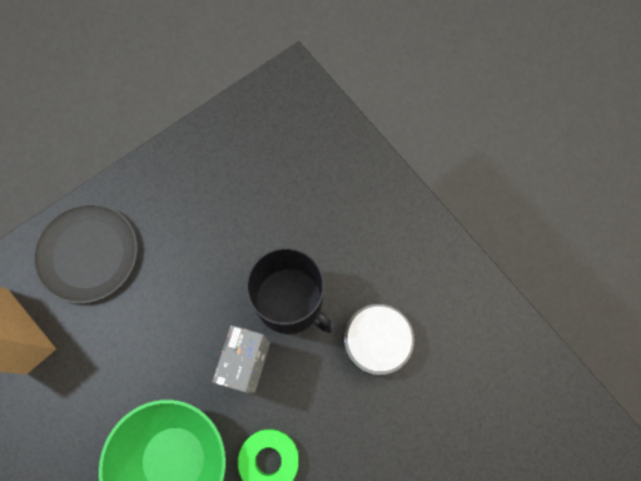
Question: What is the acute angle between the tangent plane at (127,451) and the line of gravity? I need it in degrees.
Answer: 34 deg.

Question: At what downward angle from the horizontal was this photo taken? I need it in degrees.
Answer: 74 deg.

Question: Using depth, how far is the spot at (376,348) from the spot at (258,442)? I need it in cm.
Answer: 18 cm.

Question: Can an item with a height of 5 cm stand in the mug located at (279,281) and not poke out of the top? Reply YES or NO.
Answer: YES.

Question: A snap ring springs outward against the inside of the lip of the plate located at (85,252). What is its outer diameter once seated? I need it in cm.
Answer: 13 cm.

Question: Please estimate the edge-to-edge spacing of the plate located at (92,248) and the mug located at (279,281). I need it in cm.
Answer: 16 cm.

